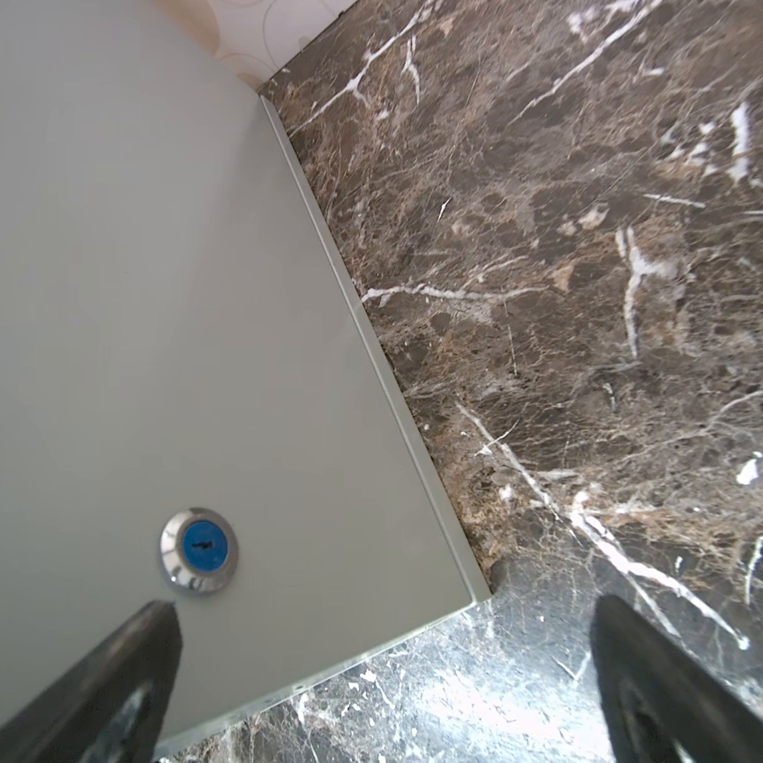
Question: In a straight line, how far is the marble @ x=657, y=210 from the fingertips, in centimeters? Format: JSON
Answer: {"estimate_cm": 24.5}

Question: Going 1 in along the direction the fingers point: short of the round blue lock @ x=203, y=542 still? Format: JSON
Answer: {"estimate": true}

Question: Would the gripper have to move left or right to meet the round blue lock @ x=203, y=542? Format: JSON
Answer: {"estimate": "left"}

